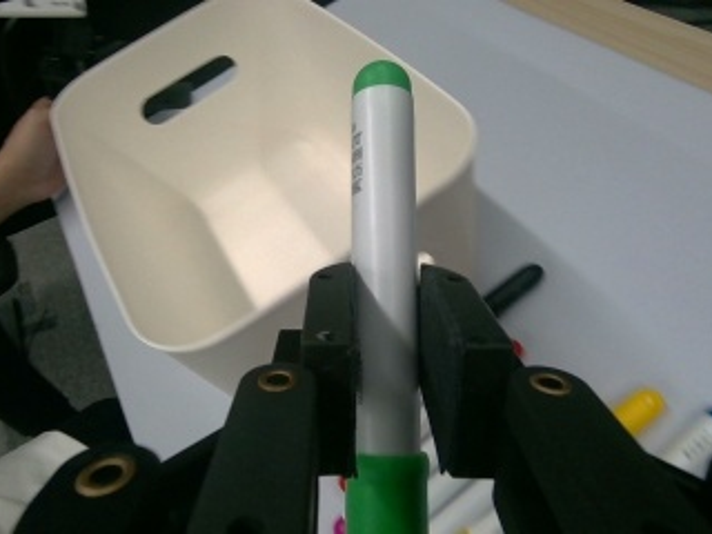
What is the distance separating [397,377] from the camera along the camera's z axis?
0.297 feet

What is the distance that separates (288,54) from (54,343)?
4.121 ft

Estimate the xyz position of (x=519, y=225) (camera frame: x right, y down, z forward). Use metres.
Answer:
(0.116, -0.029, 0.349)

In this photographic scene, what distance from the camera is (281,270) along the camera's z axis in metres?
0.371

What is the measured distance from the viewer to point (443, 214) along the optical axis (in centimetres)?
21.3

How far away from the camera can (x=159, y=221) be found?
37.0cm

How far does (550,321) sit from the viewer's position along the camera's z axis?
1.009 ft

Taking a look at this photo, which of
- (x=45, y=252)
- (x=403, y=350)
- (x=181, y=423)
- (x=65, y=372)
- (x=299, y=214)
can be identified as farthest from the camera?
(x=45, y=252)

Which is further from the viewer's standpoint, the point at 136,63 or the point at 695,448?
the point at 136,63

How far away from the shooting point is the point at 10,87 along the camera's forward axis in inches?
15.96

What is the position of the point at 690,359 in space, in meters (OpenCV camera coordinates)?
(0.189, 0.052, 0.278)

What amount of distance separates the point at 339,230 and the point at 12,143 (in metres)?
0.316

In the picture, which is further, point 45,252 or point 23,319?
point 45,252

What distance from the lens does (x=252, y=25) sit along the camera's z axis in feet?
1.181

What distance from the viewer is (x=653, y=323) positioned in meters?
0.293

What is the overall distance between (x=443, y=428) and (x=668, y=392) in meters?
0.253

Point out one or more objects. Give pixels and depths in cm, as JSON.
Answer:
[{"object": "green marker", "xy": [381, 223], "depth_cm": 9.7}]

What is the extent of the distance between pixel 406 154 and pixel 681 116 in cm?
36.0
